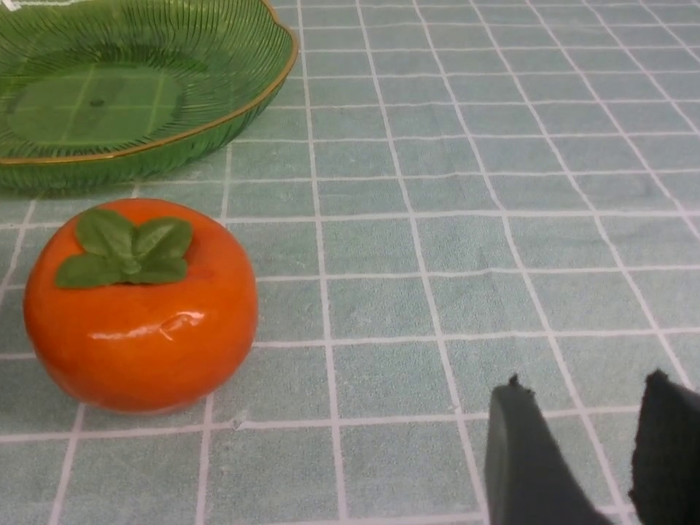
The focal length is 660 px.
Prompt: Pulling the persimmon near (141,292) to centre it in the picture: is the leading edge its right or left side?
Response: Right

Prompt: Moving the persimmon away from the photo's centre by pushing: which side is the pusher on, left or right?
Response: Right

